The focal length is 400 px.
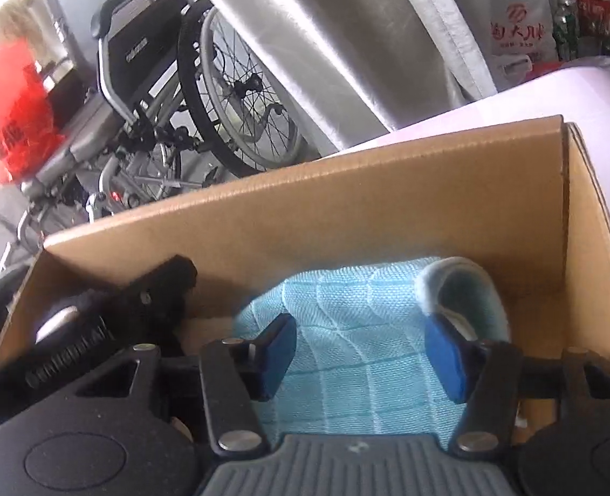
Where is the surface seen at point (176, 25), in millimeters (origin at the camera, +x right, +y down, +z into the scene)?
(-390, -628, 1001)

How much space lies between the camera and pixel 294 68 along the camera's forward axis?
1.988 ft

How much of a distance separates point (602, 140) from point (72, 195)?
1443mm

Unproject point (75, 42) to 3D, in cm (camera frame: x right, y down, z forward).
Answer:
(-96.4, -80.4, 130.0)

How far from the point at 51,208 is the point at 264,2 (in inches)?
39.46

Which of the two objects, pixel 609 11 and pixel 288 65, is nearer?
pixel 288 65

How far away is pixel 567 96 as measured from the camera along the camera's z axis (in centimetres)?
24.8

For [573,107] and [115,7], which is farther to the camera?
[115,7]

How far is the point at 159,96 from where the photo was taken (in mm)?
911

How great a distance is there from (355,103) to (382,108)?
0.250ft

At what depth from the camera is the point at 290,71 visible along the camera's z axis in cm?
61.3

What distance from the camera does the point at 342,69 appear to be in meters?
0.549

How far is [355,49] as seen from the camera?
545 mm

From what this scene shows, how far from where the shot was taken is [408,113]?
0.614m

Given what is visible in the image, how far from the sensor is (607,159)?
20.0 centimetres

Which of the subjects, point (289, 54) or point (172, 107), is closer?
point (289, 54)

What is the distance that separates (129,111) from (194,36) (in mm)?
394
